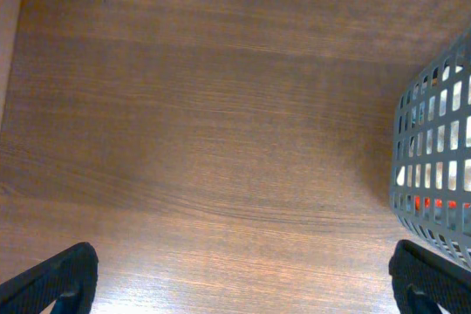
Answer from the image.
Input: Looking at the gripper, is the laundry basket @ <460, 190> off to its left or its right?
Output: right
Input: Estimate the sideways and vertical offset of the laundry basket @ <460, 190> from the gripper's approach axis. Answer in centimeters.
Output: right by 16.1, down by 4.6
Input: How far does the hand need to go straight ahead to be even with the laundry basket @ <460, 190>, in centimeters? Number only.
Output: 11.4
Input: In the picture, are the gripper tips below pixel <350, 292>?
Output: no
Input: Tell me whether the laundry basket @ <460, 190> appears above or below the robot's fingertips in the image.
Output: above
